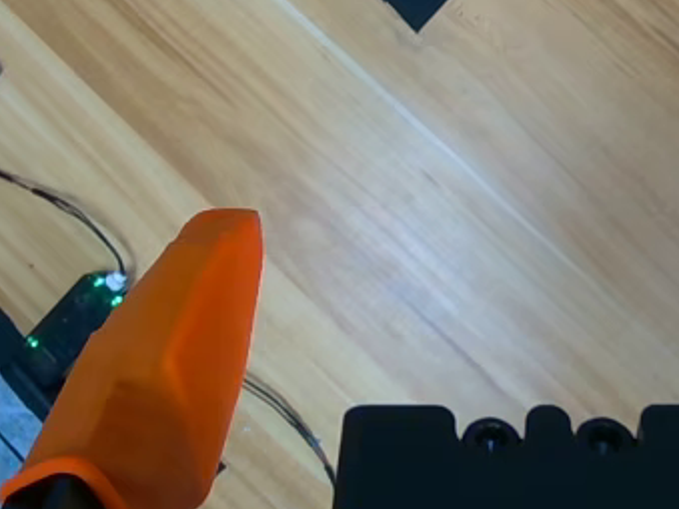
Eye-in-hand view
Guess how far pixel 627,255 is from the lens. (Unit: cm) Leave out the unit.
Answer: 32.0
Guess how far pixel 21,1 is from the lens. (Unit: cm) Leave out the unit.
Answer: 38.4
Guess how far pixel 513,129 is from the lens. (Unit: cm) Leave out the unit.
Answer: 32.7
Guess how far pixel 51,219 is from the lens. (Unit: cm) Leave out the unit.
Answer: 39.0
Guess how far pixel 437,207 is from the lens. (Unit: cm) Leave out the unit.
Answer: 34.0
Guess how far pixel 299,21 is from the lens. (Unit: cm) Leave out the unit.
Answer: 34.8
